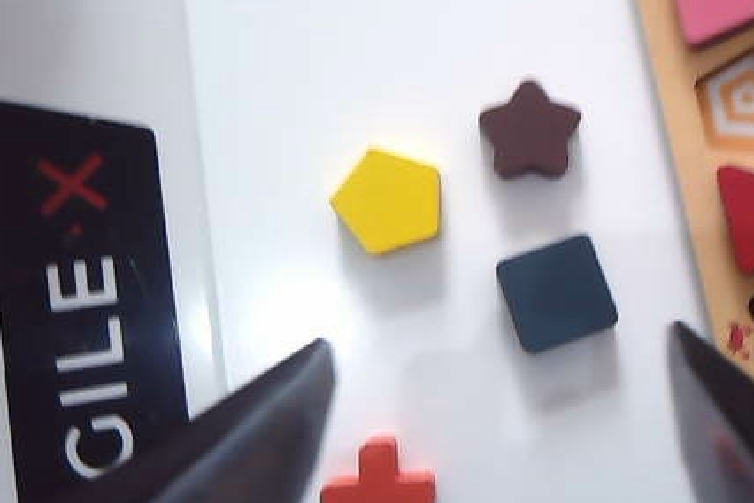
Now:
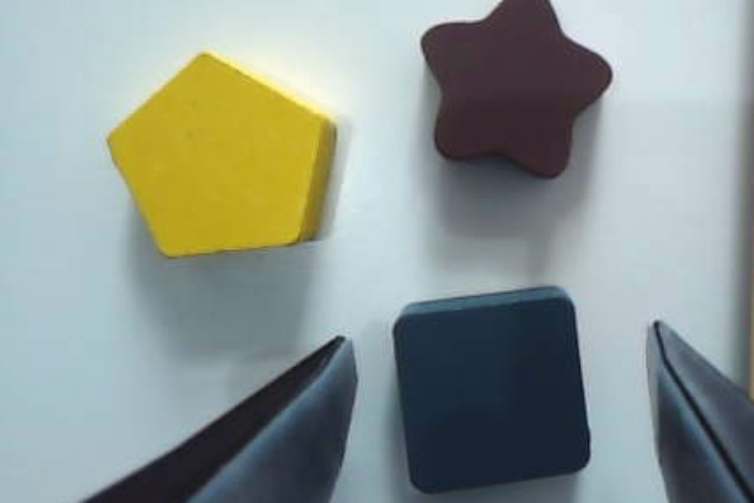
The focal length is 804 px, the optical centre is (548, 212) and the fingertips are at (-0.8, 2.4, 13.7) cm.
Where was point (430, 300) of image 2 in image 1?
[510, 256]
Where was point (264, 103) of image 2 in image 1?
[404, 168]
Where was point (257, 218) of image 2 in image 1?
[413, 225]
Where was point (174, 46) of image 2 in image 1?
[354, 149]
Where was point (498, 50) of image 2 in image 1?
[519, 116]
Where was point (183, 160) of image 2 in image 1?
[371, 202]
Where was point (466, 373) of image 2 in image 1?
[540, 284]
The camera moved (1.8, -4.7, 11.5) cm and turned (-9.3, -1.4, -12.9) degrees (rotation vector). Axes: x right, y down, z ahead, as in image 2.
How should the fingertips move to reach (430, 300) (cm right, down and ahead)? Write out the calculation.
In image 1: (510, 256)
Lens distortion: small
With the camera's turn undone = (510, 256) rotated by (9.3, 1.4, 12.9) degrees = (535, 119)
Parallax in y = 119 − 300 = -181 px
Pixels from centre = 119 − 212 = -93 px
Depth = (focal length × move down − pixels from centre × move ahead) ÷ parallax = (804 × (-4.7) − (-93) × 11.5) ÷ (-181) = (-3778.8 − (-1069.5)) ÷ (-181) = -2709.3 ÷ (-181) = 15.0 cm
Right of the camera = (x − centre x) × depth ÷ focal length = (430 − 548) × 15.0 ÷ 804 = -2.2 cm
Down from the camera = (y − centre y) × depth ÷ focal length = (300 − 212) × 15.0 ÷ 804 = 1.6 cm
Offset = (right, down, depth) − fingertips = (-2.2, 1.6, 15.0) − (-0.8, 2.4, 13.7) = (-1.4, -0.8, 1.3) cm
Would closing now pinch that exact spot? no
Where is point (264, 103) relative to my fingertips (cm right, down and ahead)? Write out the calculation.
In image 1: (404, 168)
Lens distortion: small
With the camera's turn undone = (404, 168) rotated by (9.3, 1.4, 12.9) degrees = (449, 6)
Parallax in x = 449 − 264 = 185 px
Pixels from centre = 449 − 548 = -99 px
Depth = (focal length × move right − pixels from centre × move ahead) ÷ parallax = (804 × 1.8 − (-99) × 11.5) ÷ 185 = (1447.2 − (-1138.5)) ÷ 185 = 2585.7 ÷ 185 = 14.0 cm
Right of the camera = (x − centre x) × depth ÷ focal length = (264 − 548) × 14.0 ÷ 804 = -4.9 cm
Down from the camera = (y − centre y) × depth ÷ focal length = (103 − 212) × 14.0 ÷ 804 = -1.9 cm
Offset = (right, down, depth) − fingertips = (-4.9, -1.9, 14.0) − (-0.8, 2.4, 13.7) = (-4.1, -4.3, 0.3) cm
Would closing now pinch that exact spot? no
